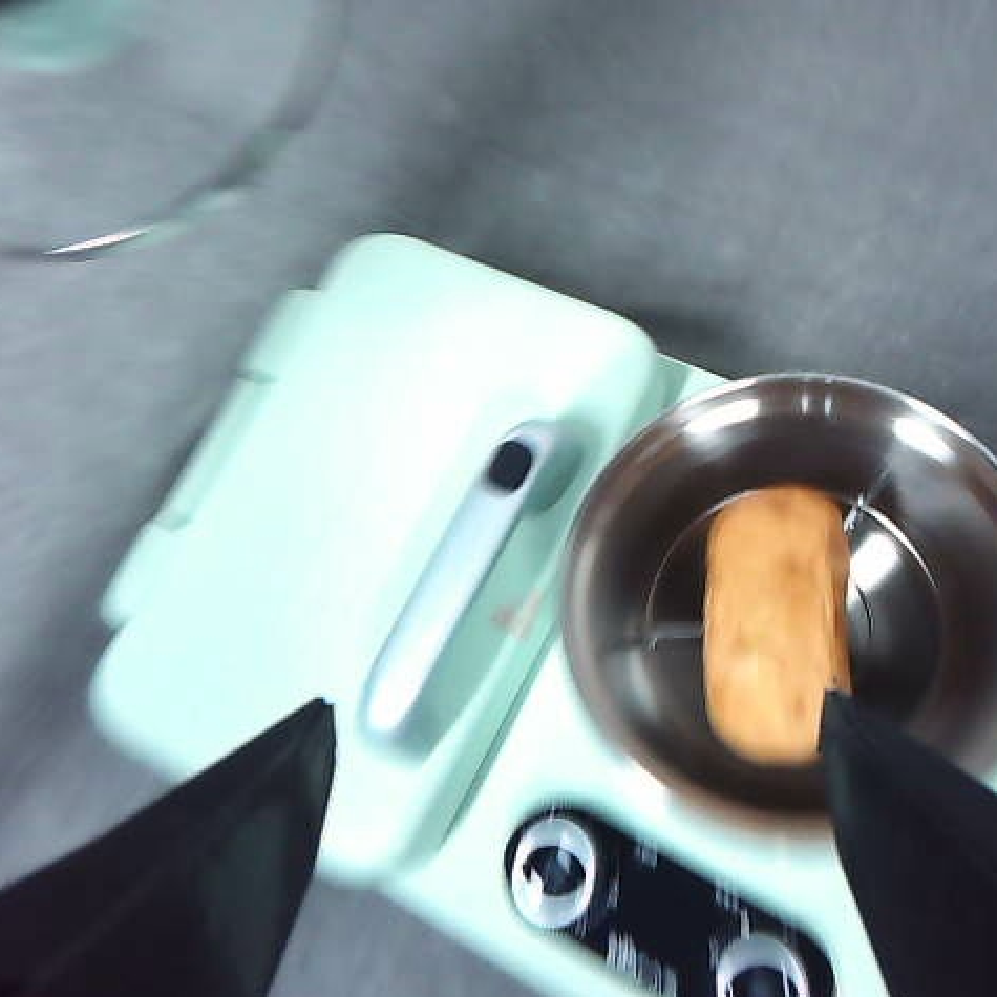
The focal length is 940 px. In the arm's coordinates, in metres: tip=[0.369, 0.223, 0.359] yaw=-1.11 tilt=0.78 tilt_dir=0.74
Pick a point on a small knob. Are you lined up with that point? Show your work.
Small knob: pixel (758, 974)
Where the gripper would land, going straight down: (724, 810)
Error right in the picture ≈ 0.001 m
Error up in the picture ≈ -0.051 m
Picture right, in the arm's axes = (cos(yaw), sin(yaw)) = (cos(-1.11), sin(-1.11)) = (0.445, -0.896)
Picture up, in the arm's axes = (-sin(yaw), cos(yaw)) = (0.896, 0.445)
Move = error right · picture right + error up · picture up = 0.001 · (0.445, -0.896) + (-0.051) · (0.896, 0.445) = (-0.045, -0.024) m
New position = tip + move = (0.369, 0.223) + (-0.045, -0.024) = (0.324, 0.199) m
Distance to move = √((-0.045)² + (-0.024)²) = 0.051 m
Lined up (within 0.02 m)? 0.051 ≥ 0.02, so no
